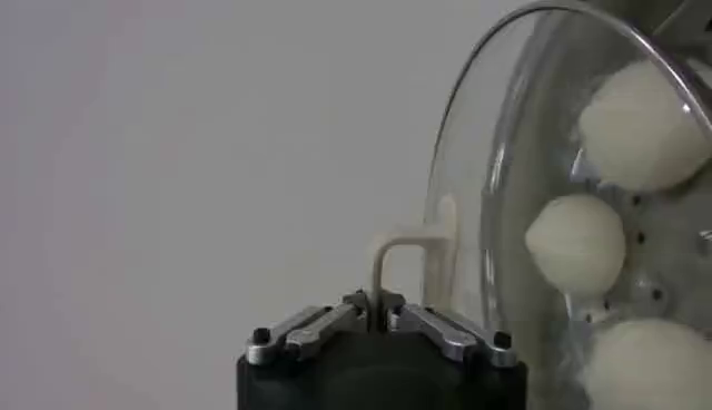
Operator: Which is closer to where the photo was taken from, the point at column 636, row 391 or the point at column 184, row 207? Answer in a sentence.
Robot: The point at column 636, row 391 is closer to the camera.
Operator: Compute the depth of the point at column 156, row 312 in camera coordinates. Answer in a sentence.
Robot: Its depth is about 53.0 centimeters.
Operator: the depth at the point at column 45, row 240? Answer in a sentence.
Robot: It's about 52.0 centimeters away.
